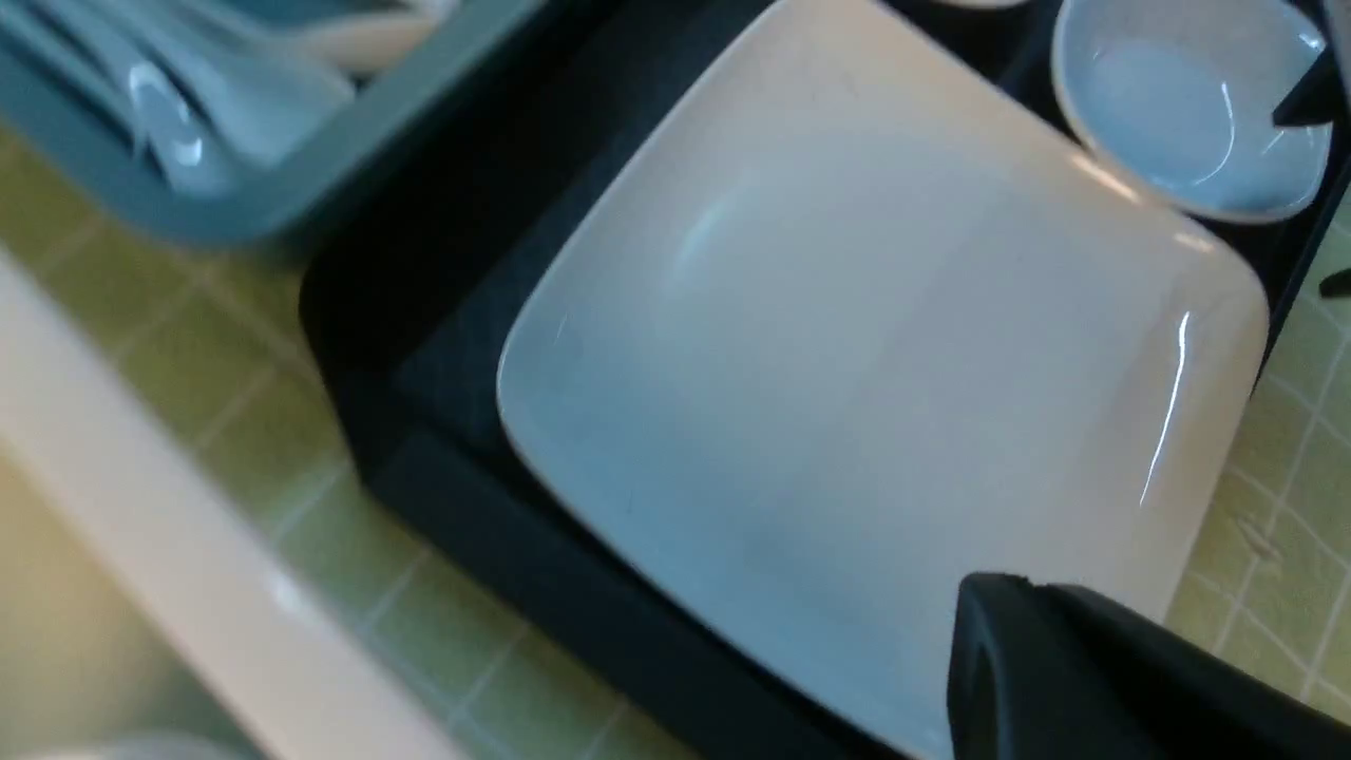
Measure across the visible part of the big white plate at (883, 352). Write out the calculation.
True size ≈ 24.5 cm
Edge pixels: (609, 188), (1177, 581)
Size in the image = √((1177 - 609)² + (581 - 188)²) = 691 px
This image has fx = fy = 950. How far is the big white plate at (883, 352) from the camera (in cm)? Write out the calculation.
Depth = focal length · true size / size in the image = 950 · 24.5 / 691 = 33.7 cm
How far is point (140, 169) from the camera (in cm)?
24.5
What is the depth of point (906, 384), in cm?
35.1
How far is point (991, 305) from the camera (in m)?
0.367
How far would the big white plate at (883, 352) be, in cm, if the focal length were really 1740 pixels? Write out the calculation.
Depth = focal length · true size / size in the image = 1740 · 24.5 / 691 = 61.7 cm
